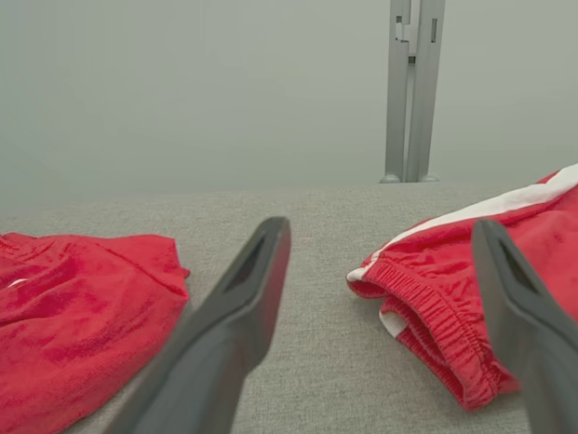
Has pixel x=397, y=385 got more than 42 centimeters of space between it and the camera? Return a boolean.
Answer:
false
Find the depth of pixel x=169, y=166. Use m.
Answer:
0.782 meters
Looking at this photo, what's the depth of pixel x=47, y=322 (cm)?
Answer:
25.5 centimeters
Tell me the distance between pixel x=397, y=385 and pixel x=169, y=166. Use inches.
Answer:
24.5 inches
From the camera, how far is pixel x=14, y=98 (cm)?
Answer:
73.3 centimeters
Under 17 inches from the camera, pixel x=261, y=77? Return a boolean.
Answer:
false
